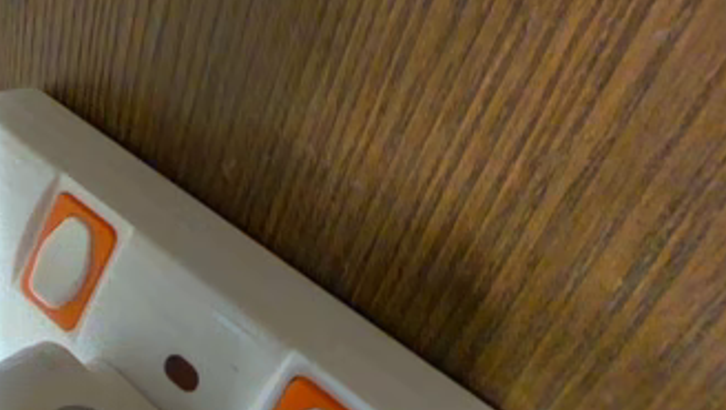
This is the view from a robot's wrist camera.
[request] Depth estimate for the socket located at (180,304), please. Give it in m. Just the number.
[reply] 0.115
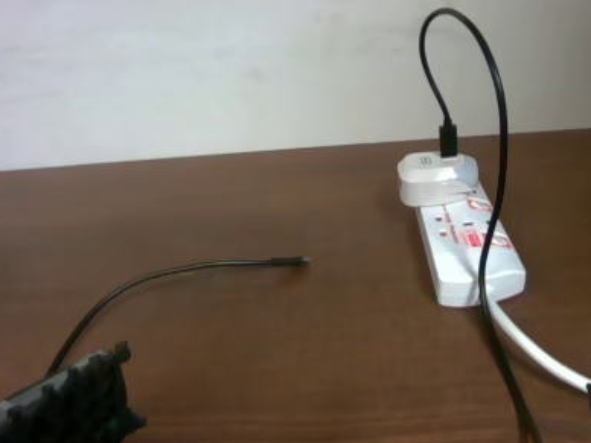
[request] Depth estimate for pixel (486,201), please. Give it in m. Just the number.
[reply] 0.423
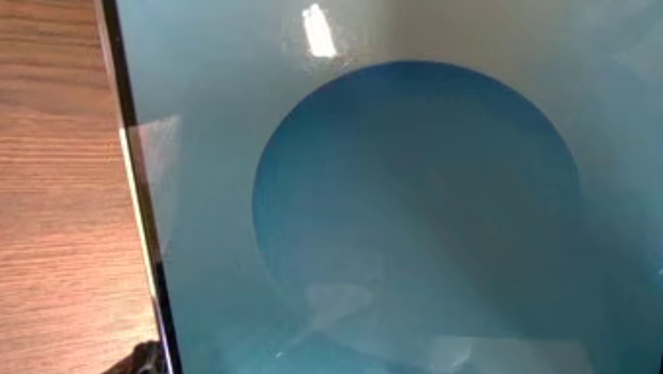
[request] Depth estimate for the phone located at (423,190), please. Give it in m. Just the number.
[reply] 0.078
